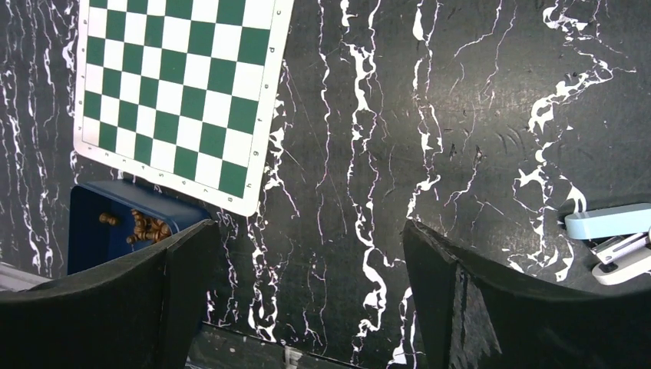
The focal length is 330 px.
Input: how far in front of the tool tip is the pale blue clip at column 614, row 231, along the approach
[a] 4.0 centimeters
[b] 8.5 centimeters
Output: [a] 4.0 centimeters
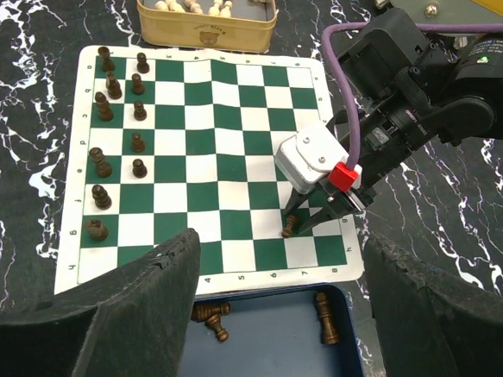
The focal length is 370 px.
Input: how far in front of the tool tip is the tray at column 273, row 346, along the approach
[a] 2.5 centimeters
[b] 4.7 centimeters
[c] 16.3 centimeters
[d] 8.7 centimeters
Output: [b] 4.7 centimeters
